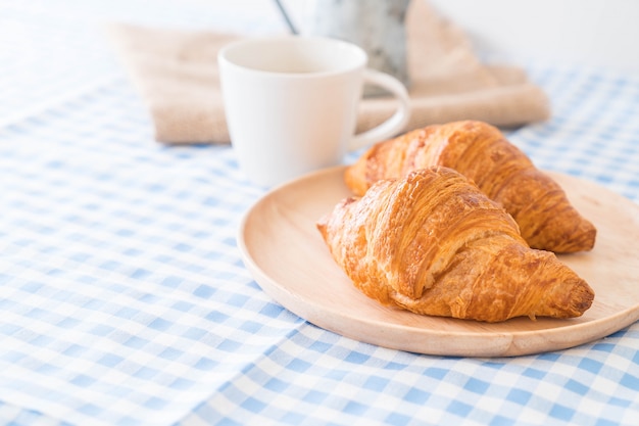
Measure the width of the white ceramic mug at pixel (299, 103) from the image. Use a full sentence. For the white ceramic mug at pixel (299, 103), the width is 10.7 cm.
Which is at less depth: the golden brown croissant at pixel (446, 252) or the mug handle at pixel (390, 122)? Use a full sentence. Between the golden brown croissant at pixel (446, 252) and the mug handle at pixel (390, 122), the lens is nearest to the golden brown croissant.
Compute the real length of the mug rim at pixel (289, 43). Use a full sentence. The longest measurement of the mug rim at pixel (289, 43) is around 9.0 cm.
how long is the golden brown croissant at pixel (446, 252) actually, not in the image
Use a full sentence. Measured end to end, the golden brown croissant at pixel (446, 252) is approximately 13.2 cm.
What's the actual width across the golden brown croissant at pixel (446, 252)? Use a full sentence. In reality, the golden brown croissant at pixel (446, 252) is 6.6 cm wide.
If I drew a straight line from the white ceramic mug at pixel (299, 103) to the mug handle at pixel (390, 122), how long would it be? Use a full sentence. A string stretched from the white ceramic mug at pixel (299, 103) to the mug handle at pixel (390, 122) would measure 9.0 cm.
